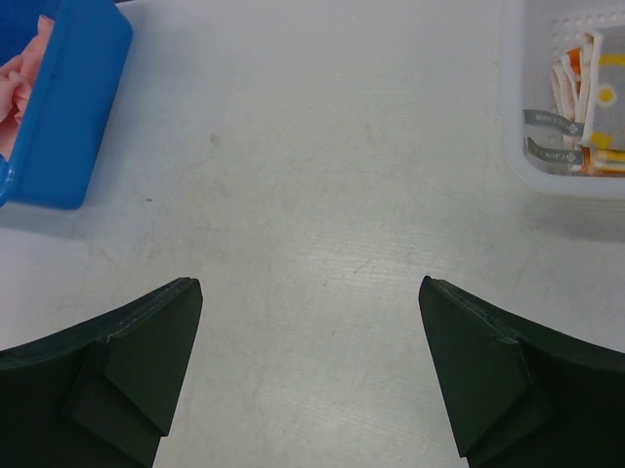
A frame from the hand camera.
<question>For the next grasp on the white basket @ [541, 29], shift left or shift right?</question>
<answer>right</answer>
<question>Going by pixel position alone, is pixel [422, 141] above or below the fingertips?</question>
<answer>above</answer>
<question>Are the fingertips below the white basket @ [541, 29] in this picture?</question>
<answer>yes</answer>
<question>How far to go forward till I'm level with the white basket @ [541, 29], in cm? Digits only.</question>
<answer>32.6</answer>
